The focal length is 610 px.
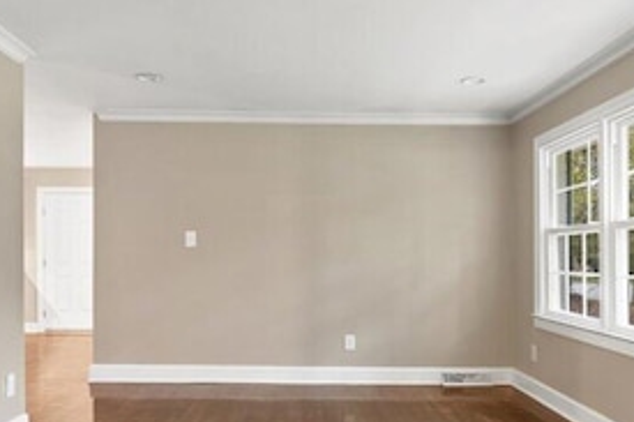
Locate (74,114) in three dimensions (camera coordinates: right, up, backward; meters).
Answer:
(-2.27, 0.88, -5.73)

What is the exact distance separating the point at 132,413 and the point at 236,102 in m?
2.67

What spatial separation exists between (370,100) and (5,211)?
115 inches

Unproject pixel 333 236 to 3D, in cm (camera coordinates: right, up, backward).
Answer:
(14, -25, -559)

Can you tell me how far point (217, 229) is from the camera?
556 centimetres

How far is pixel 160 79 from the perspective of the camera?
456cm

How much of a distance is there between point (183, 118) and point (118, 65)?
55.3 inches

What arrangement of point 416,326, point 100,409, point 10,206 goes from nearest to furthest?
1. point 10,206
2. point 100,409
3. point 416,326

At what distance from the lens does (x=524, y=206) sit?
5.44 m

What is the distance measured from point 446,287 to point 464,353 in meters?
0.64

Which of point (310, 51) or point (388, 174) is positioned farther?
point (388, 174)

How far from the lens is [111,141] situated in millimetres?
5583

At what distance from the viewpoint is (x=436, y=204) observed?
5.66 m

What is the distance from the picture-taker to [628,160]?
3973 millimetres

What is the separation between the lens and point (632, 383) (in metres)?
3.54

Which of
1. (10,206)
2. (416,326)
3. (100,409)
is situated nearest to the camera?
(10,206)

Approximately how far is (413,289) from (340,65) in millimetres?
2295

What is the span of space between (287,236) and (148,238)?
1.27 meters

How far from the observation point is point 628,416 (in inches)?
140

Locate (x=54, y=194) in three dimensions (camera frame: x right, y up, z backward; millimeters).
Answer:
(-3867, 207, -8893)

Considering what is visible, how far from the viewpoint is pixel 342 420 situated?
4230 mm

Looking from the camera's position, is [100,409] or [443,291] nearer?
[100,409]

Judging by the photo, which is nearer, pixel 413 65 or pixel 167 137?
pixel 413 65
